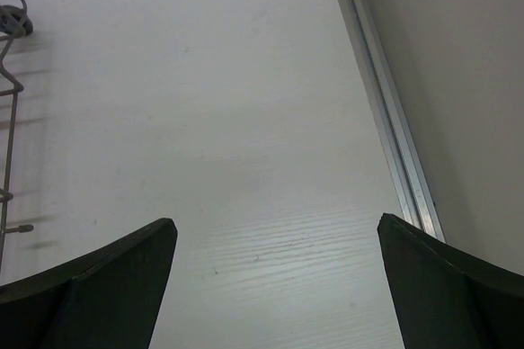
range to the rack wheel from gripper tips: 42cm
